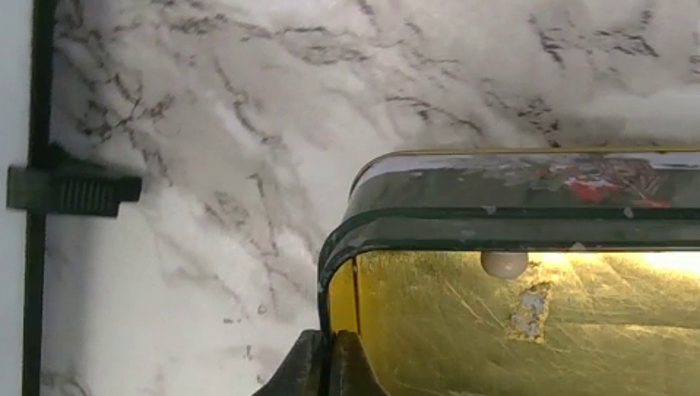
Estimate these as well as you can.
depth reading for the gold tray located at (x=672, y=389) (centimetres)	18.3
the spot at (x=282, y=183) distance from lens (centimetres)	20.8
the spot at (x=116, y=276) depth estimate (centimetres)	22.8
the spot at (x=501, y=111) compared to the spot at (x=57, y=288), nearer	spot at (x=501, y=111)
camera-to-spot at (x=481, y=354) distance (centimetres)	18.7
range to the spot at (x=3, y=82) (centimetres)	18.2
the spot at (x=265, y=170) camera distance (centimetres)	20.8
